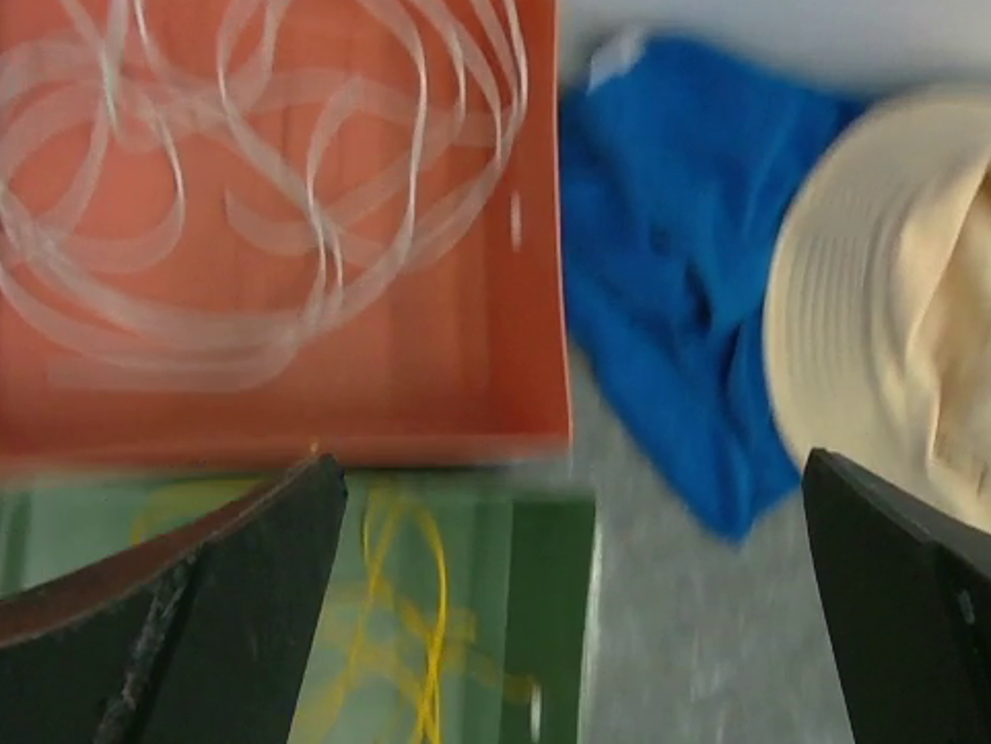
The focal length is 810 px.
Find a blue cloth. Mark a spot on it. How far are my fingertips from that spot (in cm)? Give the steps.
Where the fingertips would meet: at (571, 473), depth ≈ 14.9 cm
Blue cloth: at (689, 147), depth ≈ 37.3 cm
Forward = object depth - fingertip depth = 37.3 - 14.9 = 22.4 cm
Right of the fingertips ≈ 5.2 cm
Down from the fingertips ≈ -12.2 cm
Distance = sqrt(forward^2 + right^2 + down^2) = sqrt(22.4^2 + 5.2^2 + (-12.2)^2) = 26.0 cm
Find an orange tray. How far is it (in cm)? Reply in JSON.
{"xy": [448, 374], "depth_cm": 33.7}
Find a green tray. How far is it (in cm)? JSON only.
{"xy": [520, 545], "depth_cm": 35.0}
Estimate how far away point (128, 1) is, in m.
0.280
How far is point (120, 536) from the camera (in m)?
0.275
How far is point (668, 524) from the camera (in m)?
0.401
